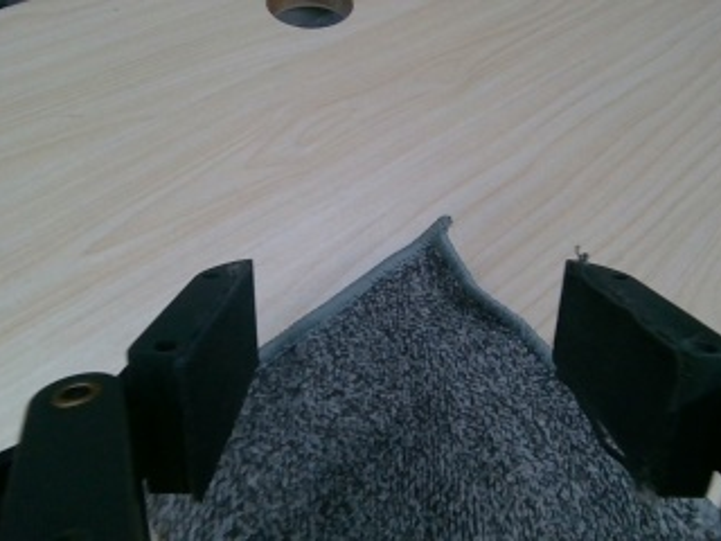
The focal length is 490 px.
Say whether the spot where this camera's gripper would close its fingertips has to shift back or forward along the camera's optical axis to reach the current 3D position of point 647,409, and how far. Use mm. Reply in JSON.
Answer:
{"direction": "back", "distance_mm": 42}

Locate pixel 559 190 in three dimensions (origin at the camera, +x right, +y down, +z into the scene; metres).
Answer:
(0.091, -0.036, 0.221)

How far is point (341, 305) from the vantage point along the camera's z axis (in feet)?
0.592

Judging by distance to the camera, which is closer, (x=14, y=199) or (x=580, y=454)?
(x=580, y=454)

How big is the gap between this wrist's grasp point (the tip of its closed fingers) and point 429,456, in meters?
0.057

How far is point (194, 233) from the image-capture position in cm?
19.8

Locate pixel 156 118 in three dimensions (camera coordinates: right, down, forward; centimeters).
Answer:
(-9.5, -7.1, 22.8)

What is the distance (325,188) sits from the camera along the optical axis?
0.700ft

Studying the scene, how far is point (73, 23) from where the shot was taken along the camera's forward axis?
260 millimetres

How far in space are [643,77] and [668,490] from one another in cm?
26.6

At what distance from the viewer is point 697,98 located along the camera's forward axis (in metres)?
0.261

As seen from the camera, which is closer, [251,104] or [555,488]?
[555,488]

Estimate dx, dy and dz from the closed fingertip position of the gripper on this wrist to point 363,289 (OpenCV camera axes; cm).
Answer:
(-0.9, 0.0, 7.2)

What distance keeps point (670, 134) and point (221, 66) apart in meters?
0.231

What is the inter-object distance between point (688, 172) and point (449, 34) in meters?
0.144

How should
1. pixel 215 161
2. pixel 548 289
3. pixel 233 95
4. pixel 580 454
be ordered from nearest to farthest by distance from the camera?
1. pixel 580 454
2. pixel 548 289
3. pixel 215 161
4. pixel 233 95

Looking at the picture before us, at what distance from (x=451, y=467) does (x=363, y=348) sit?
0.157 feet

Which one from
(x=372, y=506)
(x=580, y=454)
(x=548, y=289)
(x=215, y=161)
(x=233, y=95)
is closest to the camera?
(x=372, y=506)

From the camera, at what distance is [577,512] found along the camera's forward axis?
0.146 m

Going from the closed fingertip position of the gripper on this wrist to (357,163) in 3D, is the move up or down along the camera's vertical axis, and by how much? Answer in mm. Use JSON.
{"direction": "up", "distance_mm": 56}

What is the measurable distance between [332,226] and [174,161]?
7.8cm

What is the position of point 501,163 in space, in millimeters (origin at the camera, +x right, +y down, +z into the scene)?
(66, -50, 227)

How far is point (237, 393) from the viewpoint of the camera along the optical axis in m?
0.086

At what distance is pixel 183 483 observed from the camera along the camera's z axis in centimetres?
6.8

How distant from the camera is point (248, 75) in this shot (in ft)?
0.812

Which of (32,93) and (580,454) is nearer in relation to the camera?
(580,454)

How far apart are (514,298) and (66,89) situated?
22.9 centimetres
